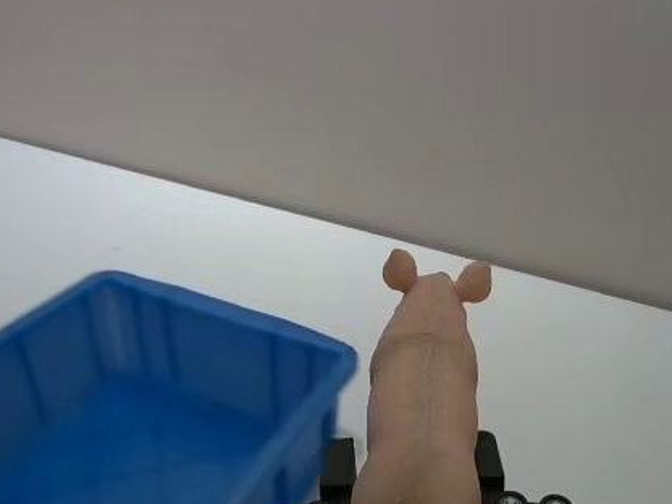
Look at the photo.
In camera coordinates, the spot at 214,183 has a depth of 68.8 cm.
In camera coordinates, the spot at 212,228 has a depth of 61.1 cm.
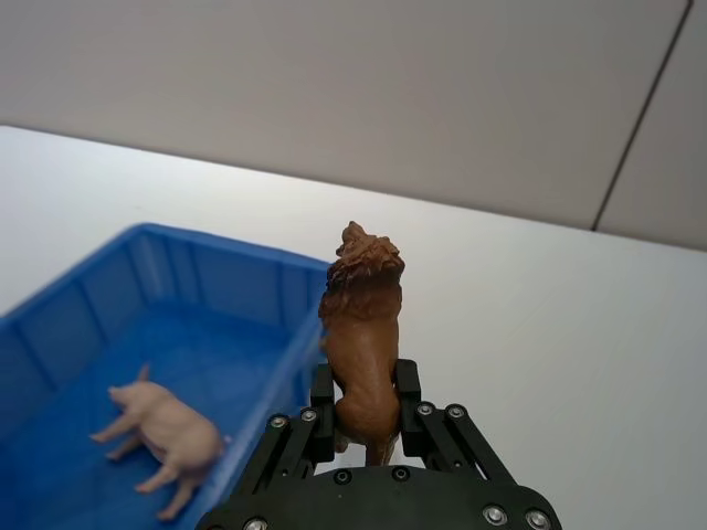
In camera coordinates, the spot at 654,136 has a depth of 43.2 cm.
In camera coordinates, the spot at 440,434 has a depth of 13.7 cm.
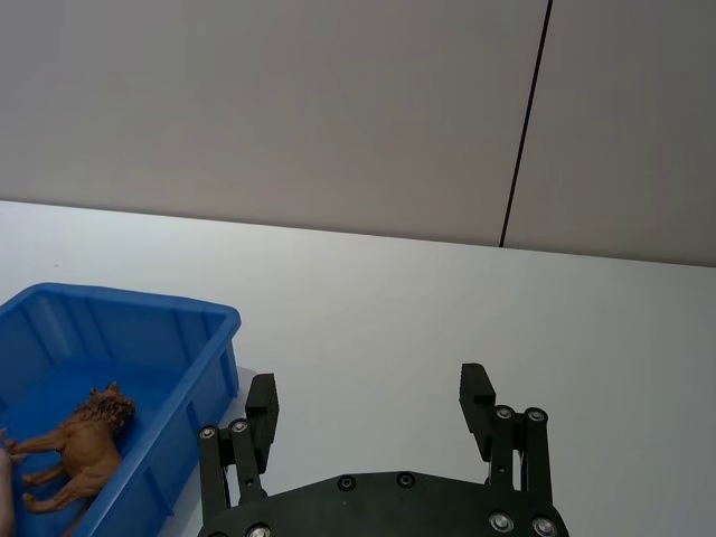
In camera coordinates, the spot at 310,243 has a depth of 54.4 cm.
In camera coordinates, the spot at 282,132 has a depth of 51.9 cm.
